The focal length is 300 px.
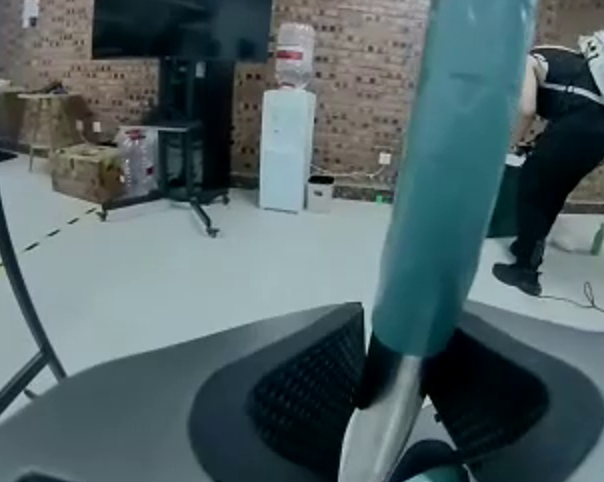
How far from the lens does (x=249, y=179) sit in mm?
2582

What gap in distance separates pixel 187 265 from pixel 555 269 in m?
2.143

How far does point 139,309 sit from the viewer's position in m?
1.320

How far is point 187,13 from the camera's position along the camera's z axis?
1.390 meters

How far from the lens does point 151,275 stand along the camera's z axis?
5.009 ft

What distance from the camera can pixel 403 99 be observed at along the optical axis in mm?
2035

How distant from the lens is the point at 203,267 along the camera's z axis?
162.8 cm

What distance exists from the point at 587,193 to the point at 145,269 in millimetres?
3581

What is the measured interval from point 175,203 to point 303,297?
1335mm

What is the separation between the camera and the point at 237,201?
2.388 m

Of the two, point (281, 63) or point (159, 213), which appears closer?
point (281, 63)

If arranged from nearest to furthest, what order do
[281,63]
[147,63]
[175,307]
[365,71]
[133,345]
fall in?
[133,345]
[175,307]
[281,63]
[365,71]
[147,63]

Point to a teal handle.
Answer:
[467,91]

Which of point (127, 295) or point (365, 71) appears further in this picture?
point (365, 71)

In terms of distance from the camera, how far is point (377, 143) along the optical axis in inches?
88.33

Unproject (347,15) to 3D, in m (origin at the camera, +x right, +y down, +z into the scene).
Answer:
(0.256, -1.651, 1.813)

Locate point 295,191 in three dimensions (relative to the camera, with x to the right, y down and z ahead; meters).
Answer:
(-0.056, -0.347, 2.154)

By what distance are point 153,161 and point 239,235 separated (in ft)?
3.079
